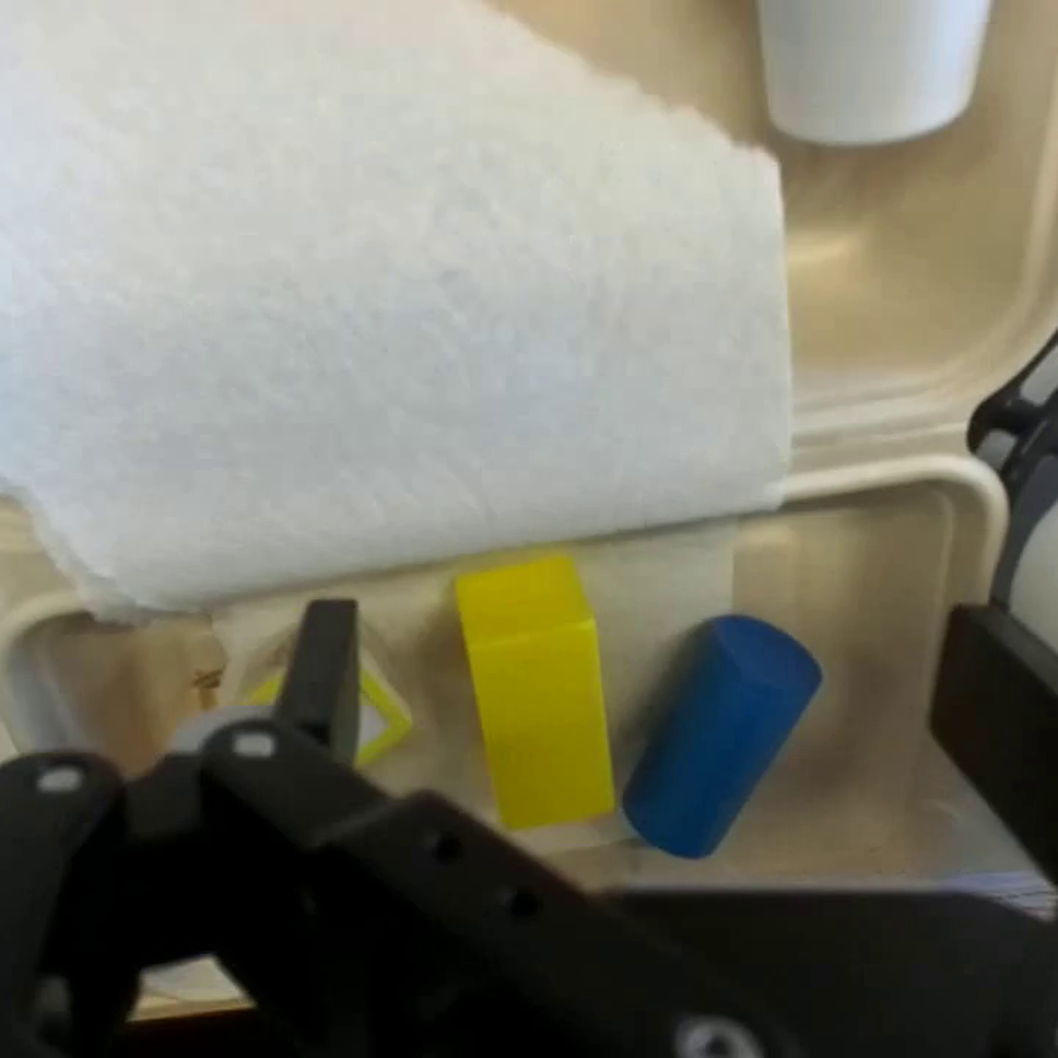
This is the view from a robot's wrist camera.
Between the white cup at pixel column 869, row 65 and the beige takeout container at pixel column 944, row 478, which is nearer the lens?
The white cup is closer.
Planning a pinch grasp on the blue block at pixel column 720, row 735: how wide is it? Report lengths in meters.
roughly 0.034 m
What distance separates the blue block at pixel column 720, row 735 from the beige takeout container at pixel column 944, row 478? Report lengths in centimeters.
8.0 cm
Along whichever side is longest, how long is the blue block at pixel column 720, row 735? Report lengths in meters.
About 0.066 m, I think.
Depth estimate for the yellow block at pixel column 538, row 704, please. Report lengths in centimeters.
Maybe 25.0 cm.
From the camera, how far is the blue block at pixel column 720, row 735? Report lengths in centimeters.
About 26.3 cm.
